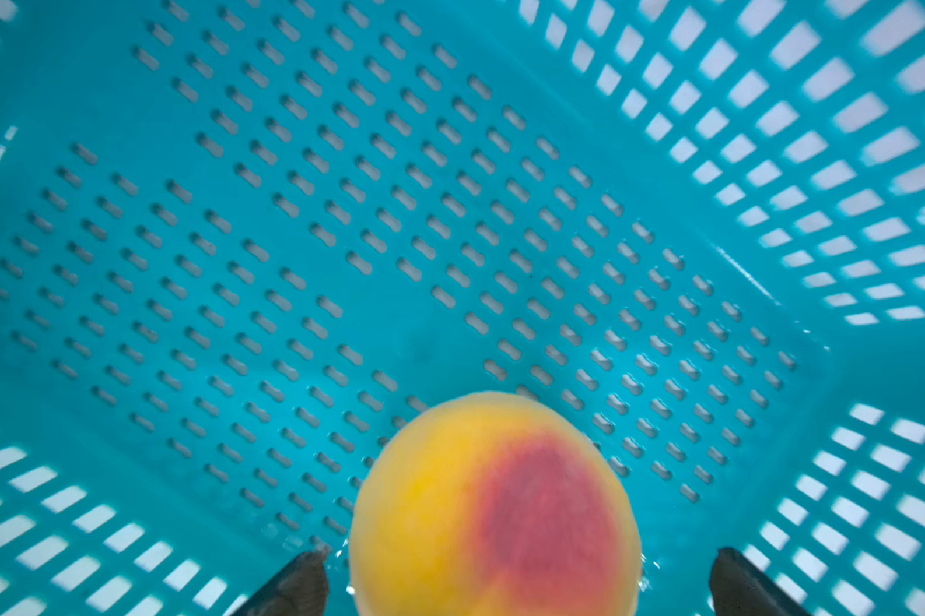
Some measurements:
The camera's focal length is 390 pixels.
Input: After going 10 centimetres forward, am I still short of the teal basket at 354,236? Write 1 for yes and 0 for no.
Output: 0
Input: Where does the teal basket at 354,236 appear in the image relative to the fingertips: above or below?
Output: above
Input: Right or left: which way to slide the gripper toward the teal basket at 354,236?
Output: left
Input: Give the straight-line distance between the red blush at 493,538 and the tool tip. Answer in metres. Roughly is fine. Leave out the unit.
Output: 0.02
